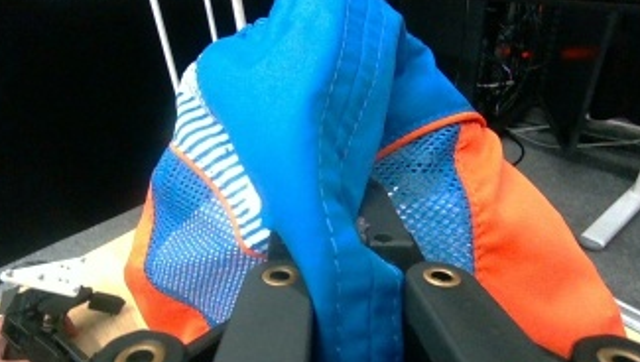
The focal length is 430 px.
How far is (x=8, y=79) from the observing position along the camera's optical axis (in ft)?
3.61

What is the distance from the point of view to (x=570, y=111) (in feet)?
5.59

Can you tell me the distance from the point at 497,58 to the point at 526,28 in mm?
221

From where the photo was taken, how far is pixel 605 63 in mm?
1992

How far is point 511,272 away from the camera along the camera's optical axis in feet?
0.39

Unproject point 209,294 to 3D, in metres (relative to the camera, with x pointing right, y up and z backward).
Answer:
(-0.032, -0.032, -0.120)

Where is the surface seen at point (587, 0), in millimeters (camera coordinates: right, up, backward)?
(561, 378, -941)

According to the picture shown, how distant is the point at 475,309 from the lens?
0.07m

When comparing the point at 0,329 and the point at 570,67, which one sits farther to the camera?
the point at 570,67

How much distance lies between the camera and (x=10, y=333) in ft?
1.36

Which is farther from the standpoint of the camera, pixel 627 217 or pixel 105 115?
pixel 627 217

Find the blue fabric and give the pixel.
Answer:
(339, 199)

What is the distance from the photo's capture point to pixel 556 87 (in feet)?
6.07

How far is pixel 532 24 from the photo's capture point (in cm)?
191.1

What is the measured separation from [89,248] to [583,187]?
71.52 inches

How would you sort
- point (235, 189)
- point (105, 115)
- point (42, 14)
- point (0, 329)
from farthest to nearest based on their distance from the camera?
point (105, 115) → point (42, 14) → point (0, 329) → point (235, 189)

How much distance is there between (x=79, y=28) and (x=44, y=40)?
9.7 cm

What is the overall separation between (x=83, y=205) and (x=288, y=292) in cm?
154.6
